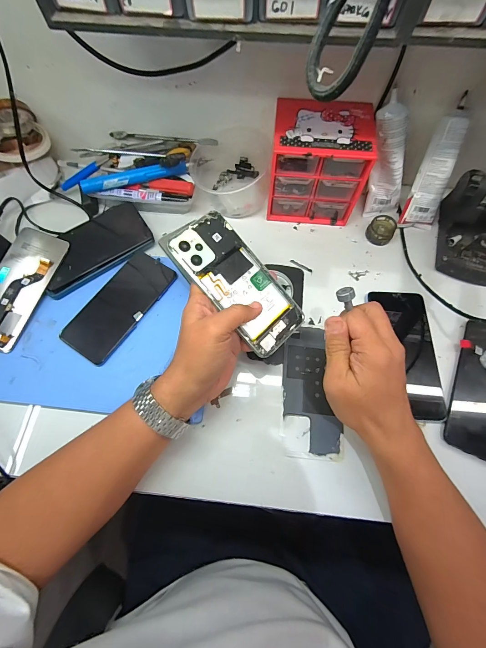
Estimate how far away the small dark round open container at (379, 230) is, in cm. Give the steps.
Edges: (365, 230), (396, 230)
True span across the view ≈ 4.6 cm
Span in pixels = 396 - 365 = 31 px
Focal length ≈ 290 px
Distance = focal length · true span / span in pixels = 290 · 4.6 / 31 = 43.0 cm
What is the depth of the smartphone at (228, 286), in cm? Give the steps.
Edges: (183, 226), (284, 344)
True span across the view ≈ 17.1 cm
Span in pixels = √((284 - 183)² + (344 - 226)²) = 155 px
Distance = focal length · true span / span in pixels = 290 · 17.1 / 155 = 32.0 cm
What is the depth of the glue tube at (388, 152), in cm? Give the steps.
Edges: (396, 88), (379, 214)
True span across the view ≈ 17.8 cm
Span in pixels = √((396 - 379)² + (214 - 88)²) = 127 px
Distance = focal length · true span / span in pixels = 290 · 17.8 / 127 = 40.6 cm
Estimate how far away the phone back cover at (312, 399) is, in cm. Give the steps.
Edges: (302, 327), (328, 456)
True span across the view ≈ 16.2 cm
Span in pixels = √((328 - 302)² + (456 - 327)²) = 132 px
Distance = focal length · true span / span in pixels = 290 · 16.2 / 132 = 35.6 cm
